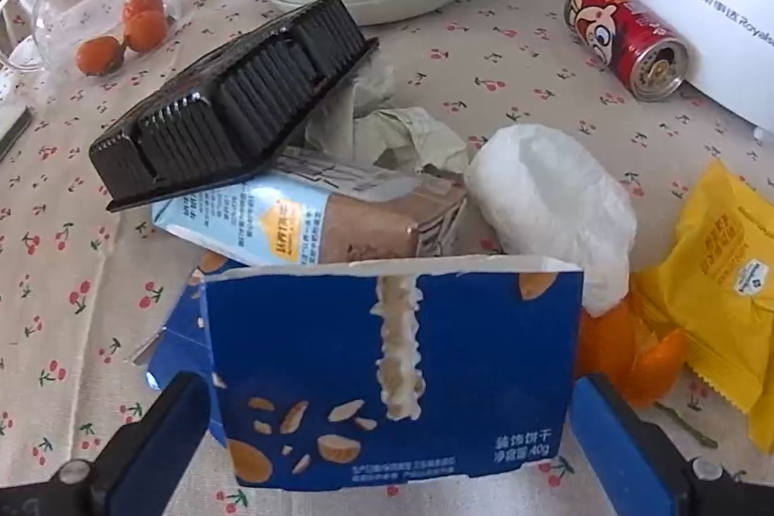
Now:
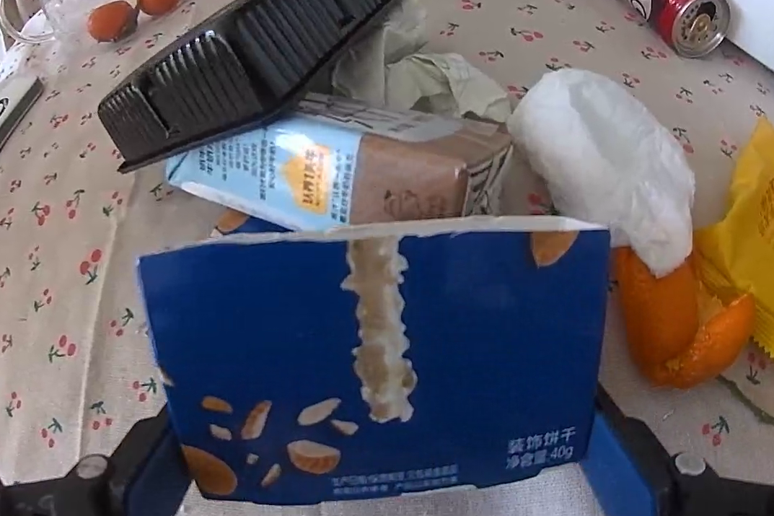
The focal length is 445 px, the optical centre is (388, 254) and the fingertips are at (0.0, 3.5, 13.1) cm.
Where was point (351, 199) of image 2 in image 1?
[319, 251]
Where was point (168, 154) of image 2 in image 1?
[154, 199]
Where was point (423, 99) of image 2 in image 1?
[387, 152]
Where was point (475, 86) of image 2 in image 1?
[435, 138]
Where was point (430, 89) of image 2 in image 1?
[394, 142]
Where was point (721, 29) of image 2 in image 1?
[680, 72]
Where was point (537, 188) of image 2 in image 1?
[488, 235]
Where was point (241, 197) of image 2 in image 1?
[221, 242]
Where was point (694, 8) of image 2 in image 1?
[652, 54]
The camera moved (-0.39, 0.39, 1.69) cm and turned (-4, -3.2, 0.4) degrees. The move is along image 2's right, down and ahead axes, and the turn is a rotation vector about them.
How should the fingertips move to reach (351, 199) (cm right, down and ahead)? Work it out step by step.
In image 1: (319, 251)
Lens distortion: small
With the camera's turn undone = (319, 251) rotated by (4, 3.2, -0.4) degrees = (344, 220)
Shift in y = 220 - 199 = 21 px
Pixels from centre = 220 - 254 = -34 px
Depth = (focal length * move down - pixels from centre * move ahead) / shift = (445 * 0.39 - (-34) * 1.69) / 21 = (173.55 - (-57.46)) / 21 = 231.01 / 21 = 11.0 cm
Right of the camera = (x - centre x) * depth / focal length = (351 - 388) * 11.0 / 445 = -0.9 cm
Down from the camera = (y - centre y) * depth / focal length = (199 - 254) * 11.0 / 445 = -1.4 cm
Offset = (right, down, depth) - fingertips = (-0.9, -1.4, 11.0) - (0.0, 3.5, 13.1) = (-0.9, -4.9, -2.1) cm
If I closed now, would that point be between the fingertips? no
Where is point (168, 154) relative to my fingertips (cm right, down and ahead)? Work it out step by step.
In image 1: (154, 199)
Lens distortion: too large to triangulate
Depth by eye ≈ 14.5 cm
Right of the camera ≈ -8.0 cm
Down from the camera ≈ -3.6 cm
Offset = (right, down, depth) - fingertips = (-8.0, -3.6, 14.5) - (0.0, 3.5, 13.1) = (-8.0, -7.1, 1.4) cm
If I closed now, would that point be between the fingertips? no
